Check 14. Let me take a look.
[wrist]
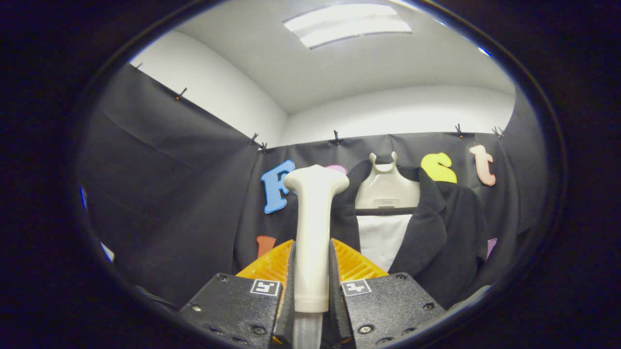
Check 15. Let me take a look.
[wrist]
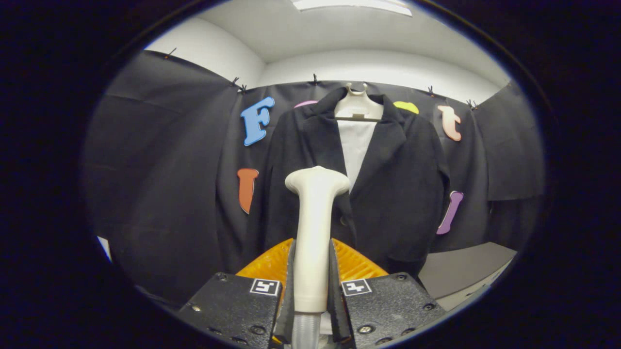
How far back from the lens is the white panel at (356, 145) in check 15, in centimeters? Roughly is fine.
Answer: 30 cm
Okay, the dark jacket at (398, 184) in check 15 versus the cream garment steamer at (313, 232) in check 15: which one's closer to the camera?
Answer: The cream garment steamer
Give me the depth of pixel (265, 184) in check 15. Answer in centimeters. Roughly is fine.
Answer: 35 cm
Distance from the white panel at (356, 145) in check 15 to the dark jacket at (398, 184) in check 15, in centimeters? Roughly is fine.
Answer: 12 cm
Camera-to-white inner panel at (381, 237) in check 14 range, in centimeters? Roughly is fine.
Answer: 21 cm
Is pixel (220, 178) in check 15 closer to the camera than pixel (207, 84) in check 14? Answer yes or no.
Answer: Yes
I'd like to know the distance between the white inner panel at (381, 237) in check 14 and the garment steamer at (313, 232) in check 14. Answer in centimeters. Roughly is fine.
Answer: 14 cm
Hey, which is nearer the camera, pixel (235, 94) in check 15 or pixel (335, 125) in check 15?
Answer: Pixel (335, 125) in check 15
